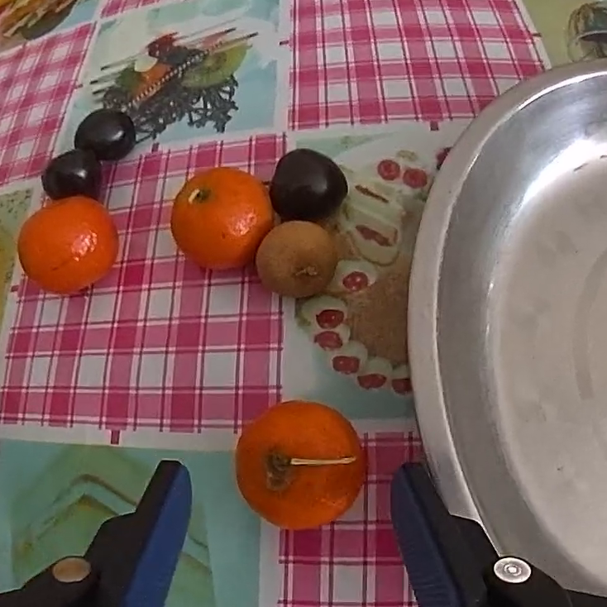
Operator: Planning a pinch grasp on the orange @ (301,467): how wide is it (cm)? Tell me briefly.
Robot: Best guess: 3.6 cm.
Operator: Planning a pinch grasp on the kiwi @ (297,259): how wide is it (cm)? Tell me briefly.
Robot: Best guess: 2.7 cm.
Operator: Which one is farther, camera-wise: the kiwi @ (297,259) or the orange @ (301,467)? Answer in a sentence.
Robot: My answer is the kiwi.
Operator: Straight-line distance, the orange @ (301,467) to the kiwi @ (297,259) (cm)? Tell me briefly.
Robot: Roughly 6.6 cm.
